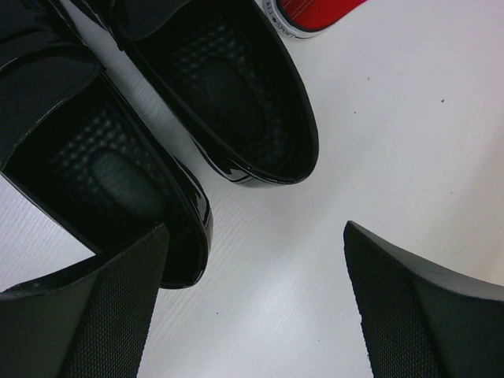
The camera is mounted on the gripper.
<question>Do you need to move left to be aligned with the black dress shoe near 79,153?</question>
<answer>yes</answer>
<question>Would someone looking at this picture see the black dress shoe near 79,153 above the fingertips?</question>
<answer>Yes.</answer>
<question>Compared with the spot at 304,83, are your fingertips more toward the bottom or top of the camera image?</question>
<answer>The fingertips are nearer the bottom of the camera image than the spot at 304,83.</answer>
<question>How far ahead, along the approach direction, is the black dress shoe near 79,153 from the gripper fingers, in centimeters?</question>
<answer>Around 7.0 cm to go.</answer>
